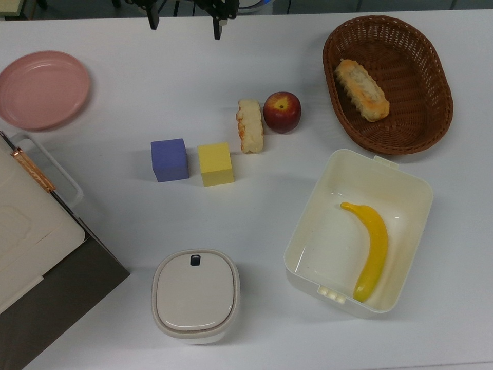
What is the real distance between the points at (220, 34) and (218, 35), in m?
0.004
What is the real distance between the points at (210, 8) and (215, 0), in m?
0.021
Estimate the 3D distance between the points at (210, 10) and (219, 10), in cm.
1.3
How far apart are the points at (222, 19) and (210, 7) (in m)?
0.028
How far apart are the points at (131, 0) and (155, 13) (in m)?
0.041
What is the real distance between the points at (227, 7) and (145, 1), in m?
0.114
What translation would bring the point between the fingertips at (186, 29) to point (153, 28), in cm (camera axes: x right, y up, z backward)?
-4.6, 0.0, 0.7
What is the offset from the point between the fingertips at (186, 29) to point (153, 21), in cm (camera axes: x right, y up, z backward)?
-4.4, 0.5, 1.6
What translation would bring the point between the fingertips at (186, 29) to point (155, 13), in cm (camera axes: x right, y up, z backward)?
-4.1, 1.7, 1.6
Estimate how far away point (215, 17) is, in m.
0.617
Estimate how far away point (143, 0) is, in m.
0.613
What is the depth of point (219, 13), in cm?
61.4
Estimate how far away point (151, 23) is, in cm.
64.8
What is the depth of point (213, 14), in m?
0.614
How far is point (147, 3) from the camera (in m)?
0.616
